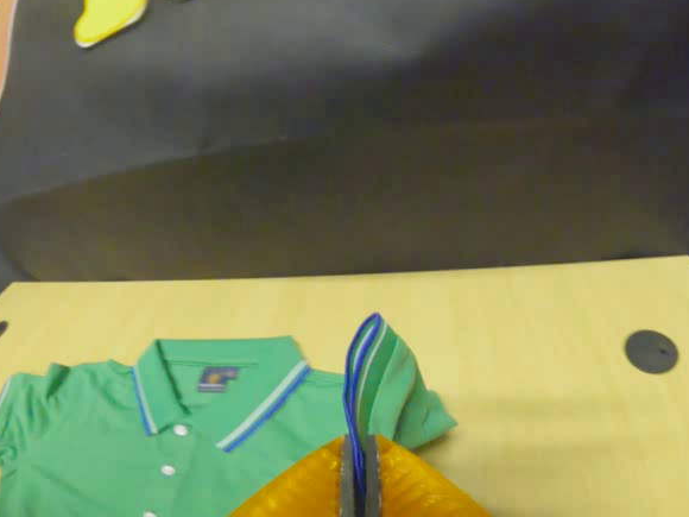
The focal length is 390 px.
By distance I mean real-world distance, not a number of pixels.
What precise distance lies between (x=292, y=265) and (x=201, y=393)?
175 millimetres

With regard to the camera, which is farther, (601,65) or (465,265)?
(465,265)

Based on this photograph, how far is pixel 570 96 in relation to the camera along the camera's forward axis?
22.5 centimetres

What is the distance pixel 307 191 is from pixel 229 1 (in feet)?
0.663

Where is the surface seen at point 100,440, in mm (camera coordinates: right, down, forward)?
(-215, 174, 243)

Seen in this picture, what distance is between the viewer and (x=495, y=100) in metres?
0.242

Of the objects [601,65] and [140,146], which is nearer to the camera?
[601,65]

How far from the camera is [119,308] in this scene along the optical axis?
44.7 centimetres

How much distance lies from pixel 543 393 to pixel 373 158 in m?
0.234

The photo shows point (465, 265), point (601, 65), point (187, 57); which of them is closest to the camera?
point (601, 65)

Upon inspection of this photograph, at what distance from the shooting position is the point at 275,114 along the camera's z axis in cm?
27.9

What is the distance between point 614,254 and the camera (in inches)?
12.85

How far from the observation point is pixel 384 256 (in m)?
0.370

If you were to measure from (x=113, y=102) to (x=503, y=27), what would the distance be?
0.346m

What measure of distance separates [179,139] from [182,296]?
219 millimetres

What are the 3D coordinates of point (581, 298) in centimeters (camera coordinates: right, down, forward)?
(19.7, 3.7, 27.1)

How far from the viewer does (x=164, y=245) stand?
39.8 centimetres

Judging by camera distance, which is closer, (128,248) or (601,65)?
(601,65)

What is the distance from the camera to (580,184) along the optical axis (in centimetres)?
28.0

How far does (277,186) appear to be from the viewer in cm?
32.5

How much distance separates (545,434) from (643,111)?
0.286 m

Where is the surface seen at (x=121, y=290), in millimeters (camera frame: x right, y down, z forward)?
(-329, 51, 492)

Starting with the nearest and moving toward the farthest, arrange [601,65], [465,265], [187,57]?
1. [601,65]
2. [187,57]
3. [465,265]
